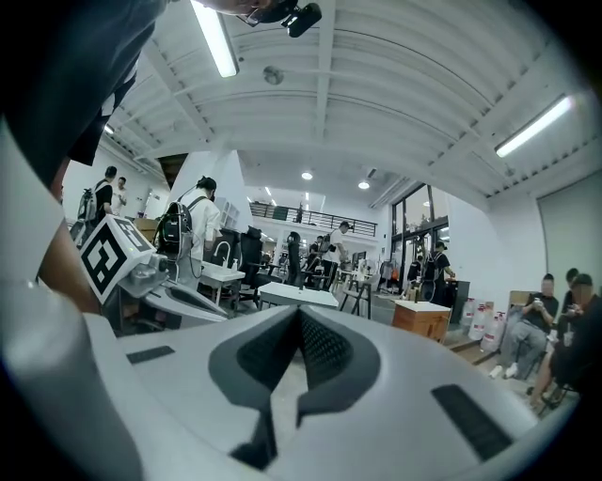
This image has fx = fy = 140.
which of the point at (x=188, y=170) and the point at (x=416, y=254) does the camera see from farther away the point at (x=416, y=254)
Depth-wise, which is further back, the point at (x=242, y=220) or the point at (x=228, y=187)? the point at (x=242, y=220)
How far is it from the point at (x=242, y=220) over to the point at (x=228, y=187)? 1.48 m
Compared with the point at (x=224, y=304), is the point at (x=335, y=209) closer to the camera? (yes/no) no
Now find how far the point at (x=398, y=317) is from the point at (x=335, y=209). 5.52 m
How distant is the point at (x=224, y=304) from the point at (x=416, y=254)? 5.67 m
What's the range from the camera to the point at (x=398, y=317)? 1.36 m
